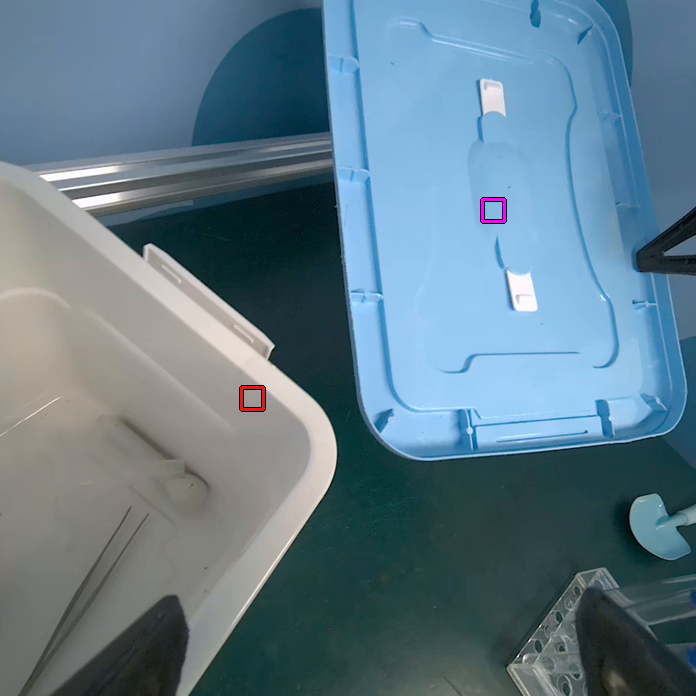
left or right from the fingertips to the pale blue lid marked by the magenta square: Right.
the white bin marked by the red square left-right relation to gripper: Left.
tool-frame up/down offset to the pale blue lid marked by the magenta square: Up: 0.07 metres.
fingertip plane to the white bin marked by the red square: 0.11 metres.
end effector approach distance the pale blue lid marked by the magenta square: 0.23 metres.
